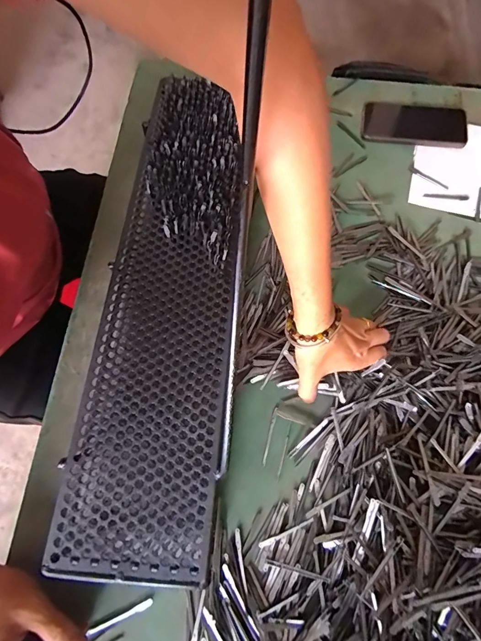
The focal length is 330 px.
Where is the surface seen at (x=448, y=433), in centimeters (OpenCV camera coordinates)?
(23.4, 12.7, 36.8)

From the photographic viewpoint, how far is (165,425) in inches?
12.90

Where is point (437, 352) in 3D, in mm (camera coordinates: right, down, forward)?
(246, 40, 408)

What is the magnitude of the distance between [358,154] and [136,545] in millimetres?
602

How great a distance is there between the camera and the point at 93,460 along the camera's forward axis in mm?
313

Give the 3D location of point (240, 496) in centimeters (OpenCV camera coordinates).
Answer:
(0.0, 19.6, 36.5)

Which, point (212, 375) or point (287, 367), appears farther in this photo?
point (287, 367)

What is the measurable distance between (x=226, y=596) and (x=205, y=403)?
194mm

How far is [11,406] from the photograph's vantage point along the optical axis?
1.476ft

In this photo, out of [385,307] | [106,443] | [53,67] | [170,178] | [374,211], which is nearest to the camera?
[106,443]

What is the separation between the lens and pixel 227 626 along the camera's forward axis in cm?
32.2

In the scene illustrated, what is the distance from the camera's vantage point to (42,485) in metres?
0.362

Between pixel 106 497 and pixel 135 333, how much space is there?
0.523 ft

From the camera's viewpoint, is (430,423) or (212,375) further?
(430,423)

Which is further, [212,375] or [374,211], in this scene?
[374,211]

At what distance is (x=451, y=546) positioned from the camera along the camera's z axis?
12.24 inches

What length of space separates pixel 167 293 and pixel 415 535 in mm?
351

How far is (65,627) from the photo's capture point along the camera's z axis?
292 millimetres

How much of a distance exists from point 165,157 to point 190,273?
0.510 ft

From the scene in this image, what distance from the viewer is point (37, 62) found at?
1.381 metres

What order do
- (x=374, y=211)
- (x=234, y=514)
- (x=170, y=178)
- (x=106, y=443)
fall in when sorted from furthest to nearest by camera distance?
(x=374, y=211) → (x=170, y=178) → (x=234, y=514) → (x=106, y=443)

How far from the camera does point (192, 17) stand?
16.4 cm

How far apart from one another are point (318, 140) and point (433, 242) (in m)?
0.332
